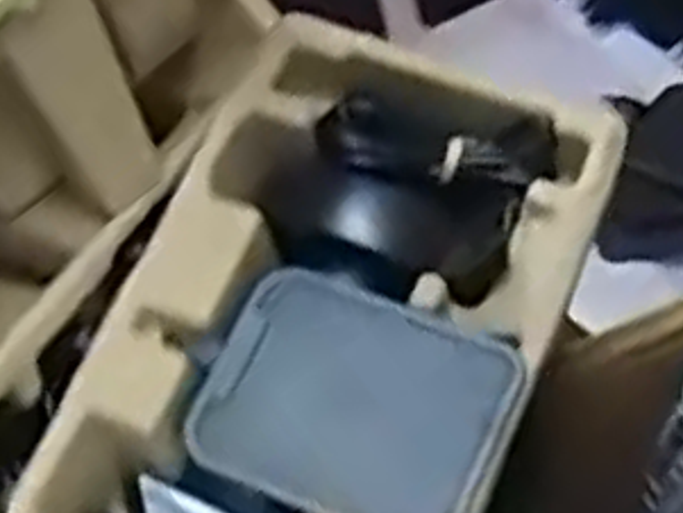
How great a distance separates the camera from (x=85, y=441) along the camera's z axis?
0.49 m

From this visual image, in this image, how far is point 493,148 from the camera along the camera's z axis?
542 mm

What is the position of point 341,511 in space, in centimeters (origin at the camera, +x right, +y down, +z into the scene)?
(0.0, 8.3, 46.3)

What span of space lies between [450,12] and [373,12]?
2.16 inches

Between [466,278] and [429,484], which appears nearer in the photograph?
[429,484]

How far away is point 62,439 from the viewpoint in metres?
0.48

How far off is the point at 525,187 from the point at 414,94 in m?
0.06

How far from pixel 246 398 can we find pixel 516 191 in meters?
0.13

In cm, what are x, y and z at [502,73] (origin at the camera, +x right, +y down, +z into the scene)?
(11.3, -12.9, 100.8)

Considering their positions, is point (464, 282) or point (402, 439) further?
point (464, 282)

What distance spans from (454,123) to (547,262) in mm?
72

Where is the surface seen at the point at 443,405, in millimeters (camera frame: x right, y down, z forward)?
(34, 50, 481)

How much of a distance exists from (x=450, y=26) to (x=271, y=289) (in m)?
0.56

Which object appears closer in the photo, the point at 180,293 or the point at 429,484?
the point at 429,484

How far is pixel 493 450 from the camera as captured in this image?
0.47m

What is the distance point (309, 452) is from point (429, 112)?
5.80 inches

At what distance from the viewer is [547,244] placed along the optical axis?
0.51m

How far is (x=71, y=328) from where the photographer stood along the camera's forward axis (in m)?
0.51

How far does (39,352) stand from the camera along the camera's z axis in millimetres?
499

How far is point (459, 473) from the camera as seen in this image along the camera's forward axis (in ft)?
1.54

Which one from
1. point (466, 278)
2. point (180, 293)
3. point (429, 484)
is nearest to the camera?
point (429, 484)

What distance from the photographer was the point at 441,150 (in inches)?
21.32

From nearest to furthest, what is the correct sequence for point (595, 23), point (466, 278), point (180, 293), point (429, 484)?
point (429, 484)
point (466, 278)
point (180, 293)
point (595, 23)
